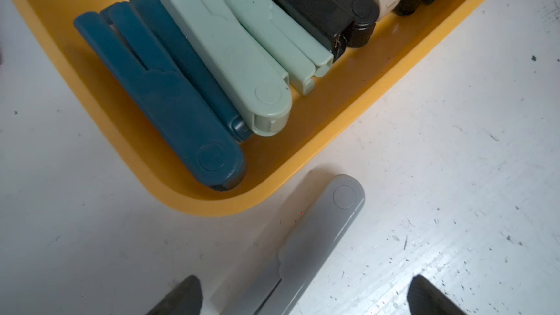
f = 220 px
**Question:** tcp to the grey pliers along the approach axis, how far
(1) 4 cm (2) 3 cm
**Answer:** (1)

